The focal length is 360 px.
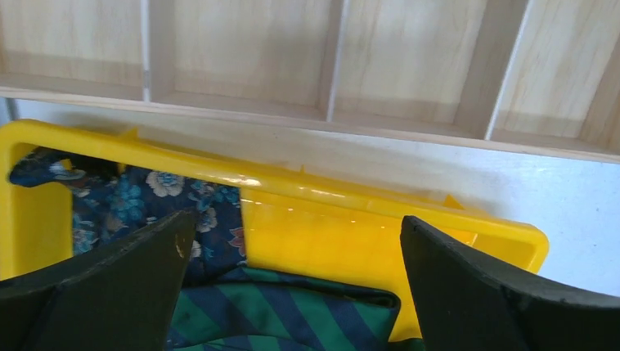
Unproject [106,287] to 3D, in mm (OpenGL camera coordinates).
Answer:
(-50, -28, -86)

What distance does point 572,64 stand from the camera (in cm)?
27.0

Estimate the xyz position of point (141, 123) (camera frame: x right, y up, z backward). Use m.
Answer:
(-0.126, 0.039, -0.265)

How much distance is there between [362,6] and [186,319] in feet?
0.89

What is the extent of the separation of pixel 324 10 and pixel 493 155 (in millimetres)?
181

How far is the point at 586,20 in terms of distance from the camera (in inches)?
10.22

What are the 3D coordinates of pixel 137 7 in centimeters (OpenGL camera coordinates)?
(-11.5, 11.1, -23.3)

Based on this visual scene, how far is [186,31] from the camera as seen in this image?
24.1cm

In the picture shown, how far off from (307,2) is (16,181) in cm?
21.1

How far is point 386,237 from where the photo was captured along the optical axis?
1.029 feet

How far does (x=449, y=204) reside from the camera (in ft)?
0.98

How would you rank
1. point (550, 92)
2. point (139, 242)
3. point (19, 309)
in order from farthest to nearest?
point (550, 92)
point (139, 242)
point (19, 309)

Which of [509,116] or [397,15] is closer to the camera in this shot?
[397,15]

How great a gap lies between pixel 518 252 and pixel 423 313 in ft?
0.63

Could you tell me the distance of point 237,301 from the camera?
11.50 inches

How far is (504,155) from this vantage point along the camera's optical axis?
29.6 centimetres

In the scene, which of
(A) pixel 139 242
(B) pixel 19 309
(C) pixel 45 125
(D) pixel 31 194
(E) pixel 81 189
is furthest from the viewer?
(E) pixel 81 189

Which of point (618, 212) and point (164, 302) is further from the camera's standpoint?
point (618, 212)

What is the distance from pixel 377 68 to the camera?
0.26m

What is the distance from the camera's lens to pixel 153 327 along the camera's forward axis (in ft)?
0.36

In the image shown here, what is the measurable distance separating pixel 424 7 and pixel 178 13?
168 millimetres

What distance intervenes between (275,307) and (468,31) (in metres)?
0.26
